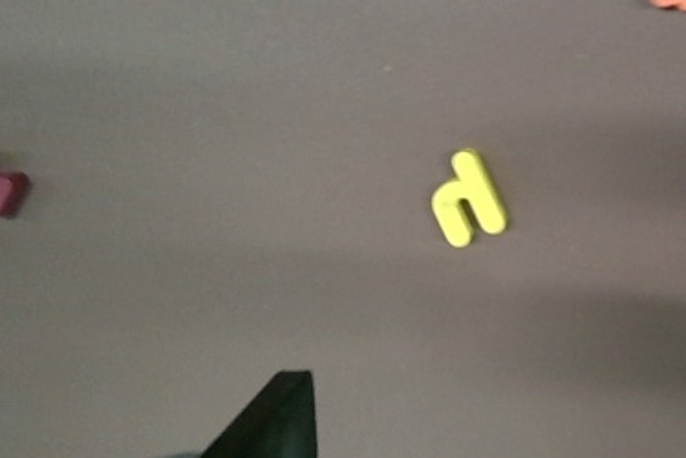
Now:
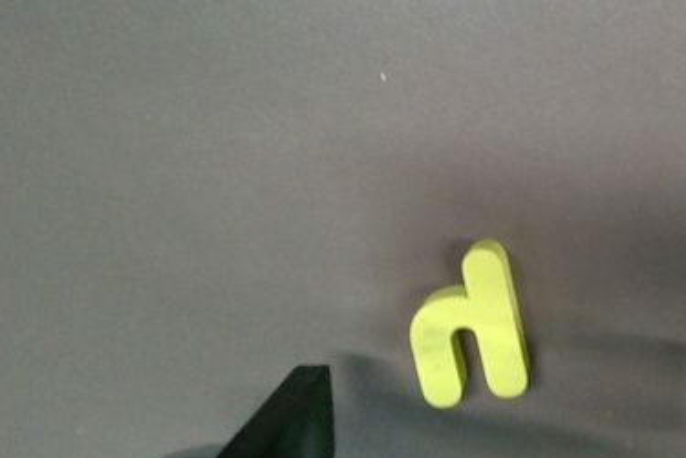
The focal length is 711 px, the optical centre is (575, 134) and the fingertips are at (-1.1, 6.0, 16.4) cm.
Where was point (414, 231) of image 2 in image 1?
[421, 152]
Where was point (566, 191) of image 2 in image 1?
[503, 110]
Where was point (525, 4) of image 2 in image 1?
[455, 11]
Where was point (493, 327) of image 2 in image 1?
[479, 195]
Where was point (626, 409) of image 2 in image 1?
[567, 228]
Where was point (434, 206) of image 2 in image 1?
[430, 135]
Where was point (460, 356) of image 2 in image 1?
[463, 214]
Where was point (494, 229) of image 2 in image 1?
[468, 141]
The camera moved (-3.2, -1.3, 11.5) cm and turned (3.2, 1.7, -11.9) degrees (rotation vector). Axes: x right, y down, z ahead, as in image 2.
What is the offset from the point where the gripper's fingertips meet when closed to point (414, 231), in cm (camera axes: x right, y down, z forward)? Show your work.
In image 1: (421, 152)
Lens distortion: small
With the camera's turn undone = (421, 152) rotated by (-3.2, -1.7, 11.9) degrees = (394, 157)
Shift in y = 157 − 231 = -74 px
Pixels from centre = 157 − 134 = 23 px
Depth = (focal length × move down − pixels from centre × move ahead) ÷ shift = (711 × (-1.3) − 23 × 11.5) ÷ (-74) = (-924.3 − 264.5) ÷ (-74) = -1188.8 ÷ (-74) = 16.1 cm
Right of the camera = (x − centre x) × depth ÷ focal length = (414 − 575) × 16.1 ÷ 711 = -3.6 cm
Down from the camera = (y − centre y) × depth ÷ focal length = (231 − 134) × 16.1 ÷ 711 = 2.2 cm
Offset = (right, down, depth) − fingertips = (-3.6, 2.2, 16.1) − (-1.1, 6.0, 16.4) = (-2.5, -3.8, -0.3) cm
Would closing now pinch that exact spot? no
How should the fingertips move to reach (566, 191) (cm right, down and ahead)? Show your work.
In image 1: (503, 110)
Lens distortion: small
With the camera's turn undone = (503, 110) rotated by (-3.2, -1.7, 11.9) degrees = (484, 133)
Shift in x = 484 − 566 = -82 px
Pixels from centre = 484 − 575 = -91 px
Depth = (focal length × move right − pixels from centre × move ahead) ÷ shift = (711 × (-3.2) − (-91) × 11.5) ÷ (-82) = (-2275.2 − (-1046.5)) ÷ (-82) = -1228.7 ÷ (-82) = 15.0 cm
Right of the camera = (x − centre x) × depth ÷ focal length = (566 − 575) × 15.0 ÷ 711 = -0.2 cm
Down from the camera = (y − centre y) × depth ÷ focal length = (191 − 134) × 15.0 ÷ 711 = 1.2 cm
Offset = (right, down, depth) − fingertips = (-0.2, 1.2, 15.0) − (-1.1, 6.0, 16.4) = (0.9, -4.8, -1.4) cm
Would closing now pinch that exact spot? no
